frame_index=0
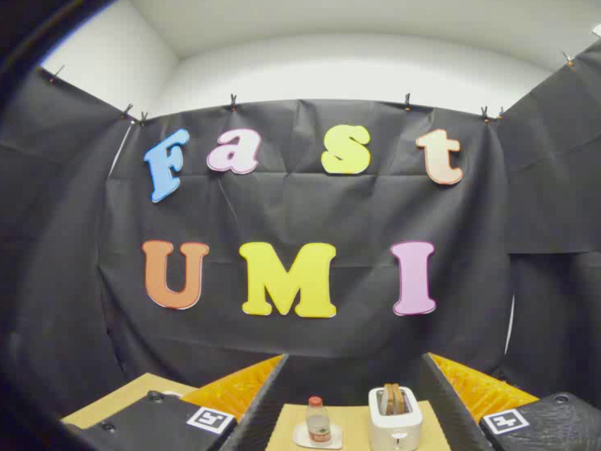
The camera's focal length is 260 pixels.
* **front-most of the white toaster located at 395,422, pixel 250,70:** the white toaster located at 395,422
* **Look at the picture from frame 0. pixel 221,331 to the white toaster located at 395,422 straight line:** 718 mm
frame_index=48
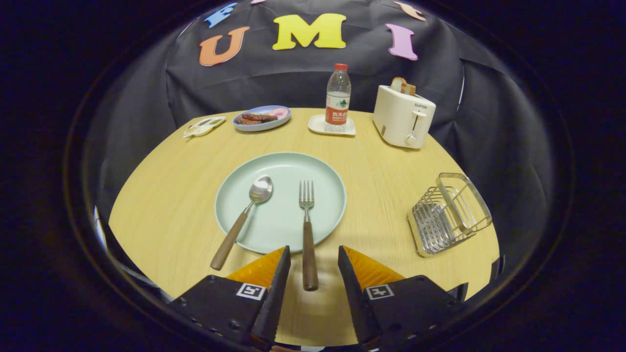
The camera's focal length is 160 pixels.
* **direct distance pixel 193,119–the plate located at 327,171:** 895 mm
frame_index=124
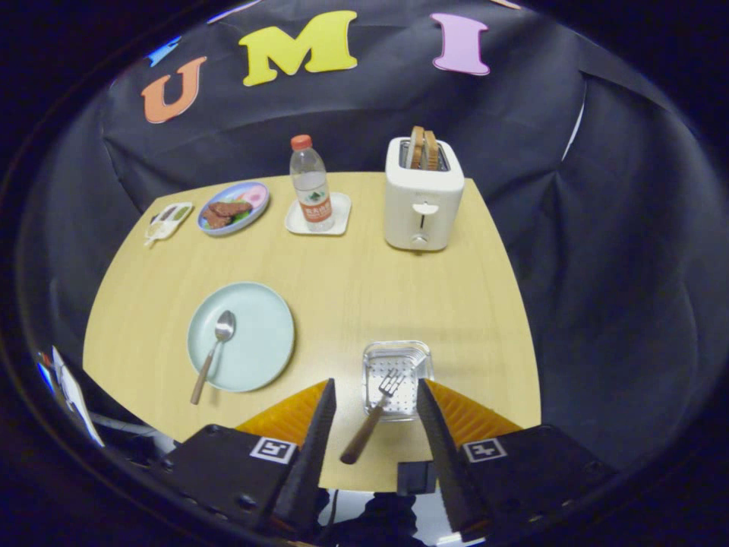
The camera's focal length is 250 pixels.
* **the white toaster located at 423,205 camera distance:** 345 mm
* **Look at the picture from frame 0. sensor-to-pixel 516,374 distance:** 566 mm
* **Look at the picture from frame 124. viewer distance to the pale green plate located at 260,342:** 351 mm
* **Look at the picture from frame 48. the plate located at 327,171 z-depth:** 274 mm
